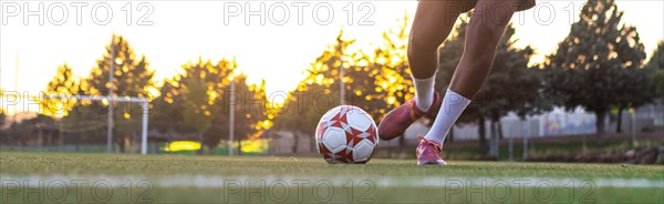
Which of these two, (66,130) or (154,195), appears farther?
(66,130)

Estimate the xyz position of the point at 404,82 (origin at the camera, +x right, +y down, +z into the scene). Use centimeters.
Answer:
(355, -95, 3631)

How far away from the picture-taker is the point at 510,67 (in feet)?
113

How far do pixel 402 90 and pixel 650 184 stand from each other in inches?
1325

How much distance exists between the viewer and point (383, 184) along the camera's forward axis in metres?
2.13

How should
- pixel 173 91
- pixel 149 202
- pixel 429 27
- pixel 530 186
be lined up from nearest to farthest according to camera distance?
pixel 149 202
pixel 530 186
pixel 429 27
pixel 173 91

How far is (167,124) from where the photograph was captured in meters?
50.0

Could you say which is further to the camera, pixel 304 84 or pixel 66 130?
pixel 66 130

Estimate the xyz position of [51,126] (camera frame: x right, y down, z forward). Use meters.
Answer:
(-21.04, 1.87, 55.62)

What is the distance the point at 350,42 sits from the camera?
39.6 metres

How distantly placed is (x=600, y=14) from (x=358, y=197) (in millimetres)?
41695

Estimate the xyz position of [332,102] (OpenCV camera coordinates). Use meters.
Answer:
(0.03, 0.03, 36.78)

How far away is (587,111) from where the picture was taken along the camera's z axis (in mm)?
42312

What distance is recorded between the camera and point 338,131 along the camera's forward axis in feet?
18.0

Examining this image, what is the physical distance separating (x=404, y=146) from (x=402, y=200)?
44.0 m

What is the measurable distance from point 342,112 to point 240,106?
42019 mm

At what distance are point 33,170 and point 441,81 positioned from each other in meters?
31.9

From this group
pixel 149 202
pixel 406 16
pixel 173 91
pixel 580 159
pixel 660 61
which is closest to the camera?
pixel 149 202

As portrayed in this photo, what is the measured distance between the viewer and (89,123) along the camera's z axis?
54.3 meters

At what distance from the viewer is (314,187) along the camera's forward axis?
1.96m

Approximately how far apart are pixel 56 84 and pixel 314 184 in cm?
5836

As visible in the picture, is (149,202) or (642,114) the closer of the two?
(149,202)

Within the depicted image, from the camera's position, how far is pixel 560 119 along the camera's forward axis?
5181 cm
